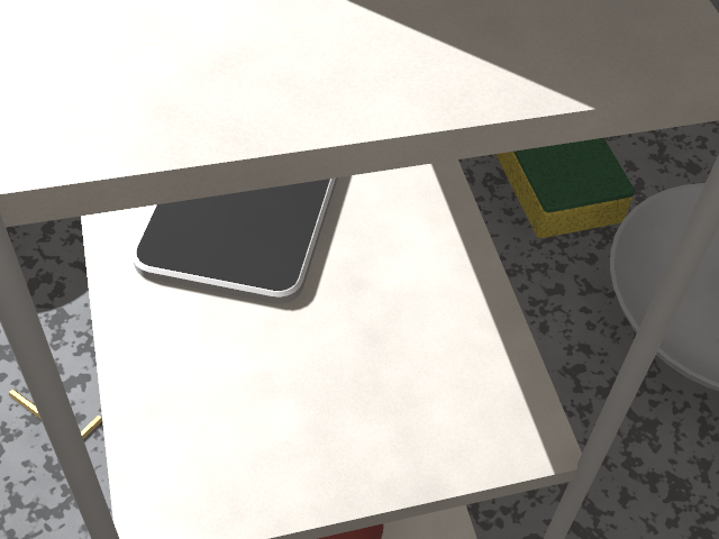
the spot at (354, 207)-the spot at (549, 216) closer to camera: the spot at (354, 207)
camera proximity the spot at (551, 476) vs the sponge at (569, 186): the spot at (551, 476)
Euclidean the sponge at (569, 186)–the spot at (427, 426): 36.0 cm
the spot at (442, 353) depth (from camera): 41.6 cm
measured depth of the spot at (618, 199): 71.2 cm
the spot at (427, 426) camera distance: 39.4 cm
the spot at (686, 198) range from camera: 70.5 cm
